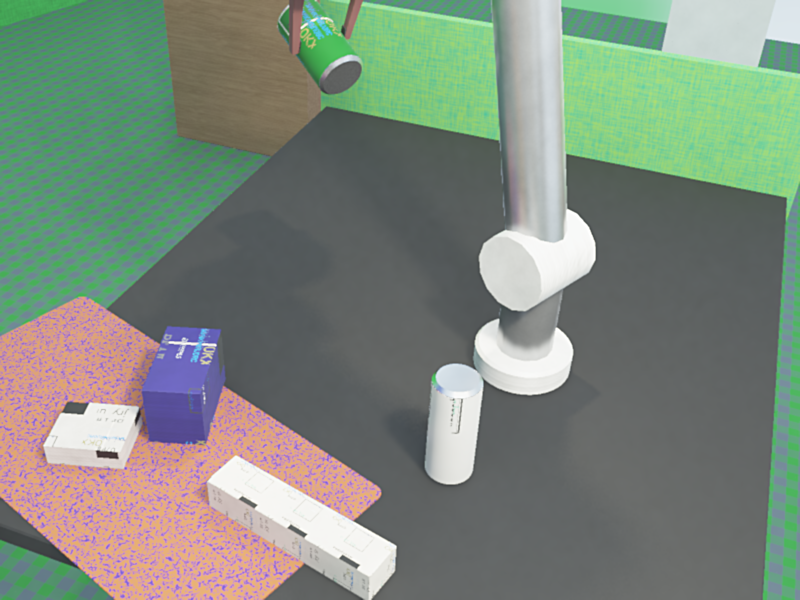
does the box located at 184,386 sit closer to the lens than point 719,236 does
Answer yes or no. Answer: Yes
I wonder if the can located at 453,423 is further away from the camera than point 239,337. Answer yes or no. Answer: No
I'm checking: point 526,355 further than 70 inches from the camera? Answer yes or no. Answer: No
